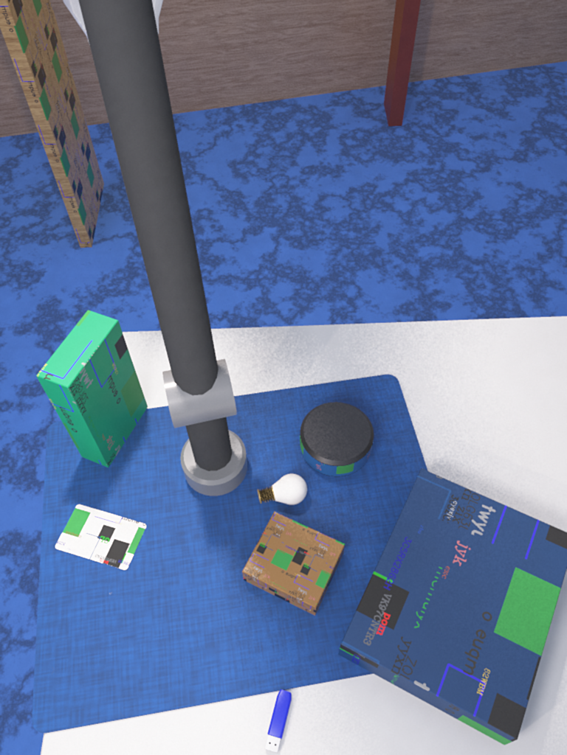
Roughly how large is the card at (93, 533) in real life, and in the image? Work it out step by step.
True size ≈ 8.5 cm
Opposite edges: (66, 525), (137, 547)
Size in pixels = √((137 − 66)² + (547 − 525)²) = 74 px
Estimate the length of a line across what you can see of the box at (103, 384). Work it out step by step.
True size ≈ 9.9 cm
Opposite edges: (57, 411), (134, 368)
Size in pixels = √((134 − 57)² + (411 − 368)²) = 88 px
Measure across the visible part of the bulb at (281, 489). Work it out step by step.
True size ≈ 5.5 cm
Opposite edges: (258, 489), (306, 489)
Size in pixels = 306 − 258 = 48 px
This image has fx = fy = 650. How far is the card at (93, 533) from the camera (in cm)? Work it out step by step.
Depth = focal length × true size ÷ size in pixels = 650 × 8.5 ÷ 74 = 74.7 cm
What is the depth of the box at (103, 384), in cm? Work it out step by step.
Depth = focal length × true size ÷ size in pixels = 650 × 9.9 ÷ 88 = 73.1 cm
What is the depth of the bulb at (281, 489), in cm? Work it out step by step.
Depth = focal length × true size ÷ size in pixels = 650 × 5.5 ÷ 48 = 74.5 cm
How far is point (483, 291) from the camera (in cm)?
218.6
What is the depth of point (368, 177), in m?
2.537
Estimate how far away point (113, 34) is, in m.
0.390
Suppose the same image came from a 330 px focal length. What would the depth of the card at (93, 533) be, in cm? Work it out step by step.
Depth = focal length × true size ÷ size in pixels = 330 × 8.5 ÷ 74 = 37.9 cm
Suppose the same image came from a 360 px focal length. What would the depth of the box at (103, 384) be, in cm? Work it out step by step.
Depth = focal length × true size ÷ size in pixels = 360 × 9.9 ÷ 88 = 40.5 cm
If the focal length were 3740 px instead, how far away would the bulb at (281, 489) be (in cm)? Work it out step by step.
Depth = focal length × true size ÷ size in pixels = 3740 × 5.5 ÷ 48 = 428.5 cm
